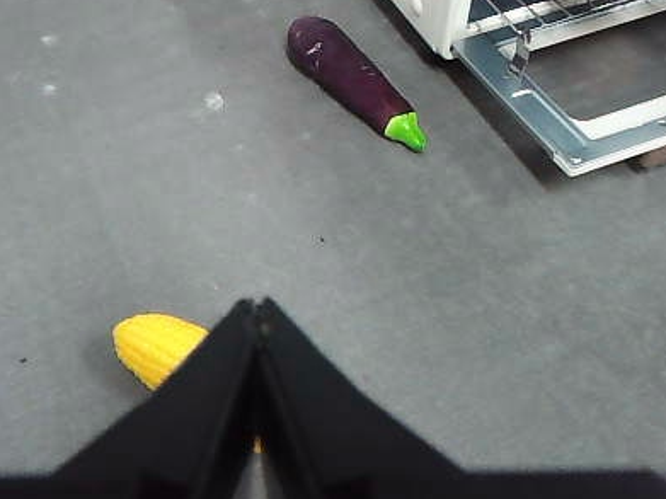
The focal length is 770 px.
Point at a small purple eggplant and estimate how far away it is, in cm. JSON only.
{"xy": [322, 51], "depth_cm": 63.9}
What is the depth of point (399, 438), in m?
0.084
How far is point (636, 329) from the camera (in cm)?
48.8
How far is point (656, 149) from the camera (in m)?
0.565
